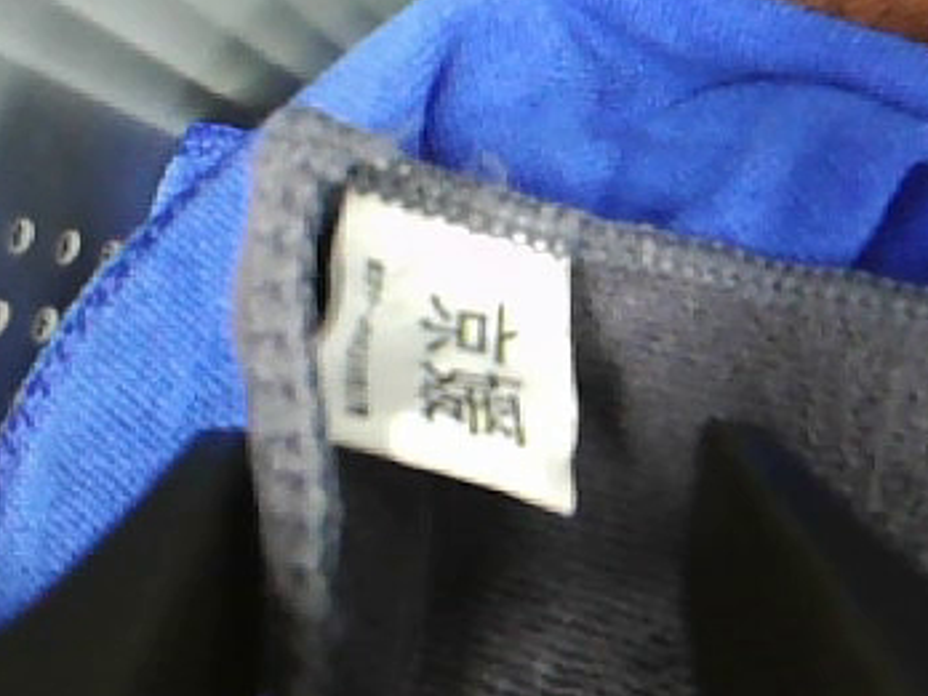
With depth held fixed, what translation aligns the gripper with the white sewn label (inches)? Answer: 0.1 to the left and 0.5 up
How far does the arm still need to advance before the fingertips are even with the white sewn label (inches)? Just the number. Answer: 0.3
